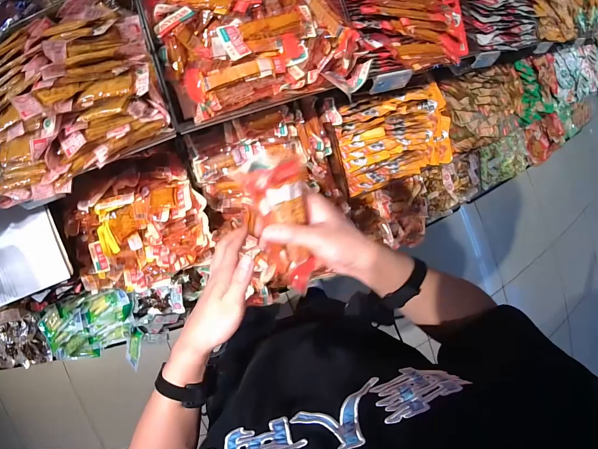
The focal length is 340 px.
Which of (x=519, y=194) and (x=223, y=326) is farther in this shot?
(x=519, y=194)

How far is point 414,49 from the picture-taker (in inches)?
19.44

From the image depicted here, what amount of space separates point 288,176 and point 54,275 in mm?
496

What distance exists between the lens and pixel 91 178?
55.3 cm

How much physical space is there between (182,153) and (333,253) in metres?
0.377

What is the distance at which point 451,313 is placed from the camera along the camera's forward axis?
385 mm

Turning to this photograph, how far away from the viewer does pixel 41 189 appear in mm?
359

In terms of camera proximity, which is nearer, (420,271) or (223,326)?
(223,326)

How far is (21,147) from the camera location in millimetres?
330

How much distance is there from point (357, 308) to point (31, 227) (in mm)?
588

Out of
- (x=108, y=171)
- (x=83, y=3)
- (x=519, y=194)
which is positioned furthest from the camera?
(x=519, y=194)

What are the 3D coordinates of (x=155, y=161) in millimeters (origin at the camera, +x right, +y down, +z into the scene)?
(-269, -115, 584)

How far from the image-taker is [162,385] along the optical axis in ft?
1.135

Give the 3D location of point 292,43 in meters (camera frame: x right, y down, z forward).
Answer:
(-0.004, -0.275, 0.467)

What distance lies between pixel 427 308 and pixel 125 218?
0.528 metres

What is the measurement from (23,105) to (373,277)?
48.1 centimetres

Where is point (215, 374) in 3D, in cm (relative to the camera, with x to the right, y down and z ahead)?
(-10.2, 19.8, 40.2)

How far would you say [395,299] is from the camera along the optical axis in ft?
1.317

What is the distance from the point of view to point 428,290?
38.9 centimetres

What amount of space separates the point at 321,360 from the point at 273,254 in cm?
13.9

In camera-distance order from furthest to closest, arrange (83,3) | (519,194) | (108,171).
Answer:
(519,194) → (108,171) → (83,3)

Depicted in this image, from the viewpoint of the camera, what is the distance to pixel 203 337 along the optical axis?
0.347 metres

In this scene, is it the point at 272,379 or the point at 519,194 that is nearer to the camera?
the point at 272,379
